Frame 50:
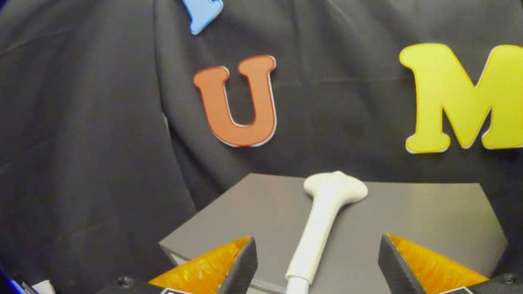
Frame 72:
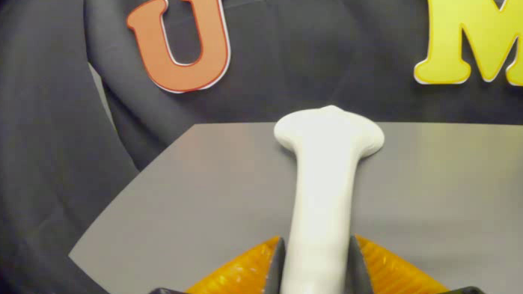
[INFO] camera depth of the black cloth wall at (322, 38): 39.1 cm.
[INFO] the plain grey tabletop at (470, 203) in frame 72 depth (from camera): 11.8 cm.
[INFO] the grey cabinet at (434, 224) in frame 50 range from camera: 25.6 cm.
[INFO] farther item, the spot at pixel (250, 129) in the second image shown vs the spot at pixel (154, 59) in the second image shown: The spot at pixel (154, 59) in the second image shown.
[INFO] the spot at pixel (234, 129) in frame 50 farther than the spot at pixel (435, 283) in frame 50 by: 69.0 cm.
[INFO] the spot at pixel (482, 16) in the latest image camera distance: 21.2 cm.
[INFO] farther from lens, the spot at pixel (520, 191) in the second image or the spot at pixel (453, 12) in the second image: The spot at pixel (453, 12) in the second image.
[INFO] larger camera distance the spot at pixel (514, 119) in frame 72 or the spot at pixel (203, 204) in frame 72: The spot at pixel (514, 119) in frame 72.
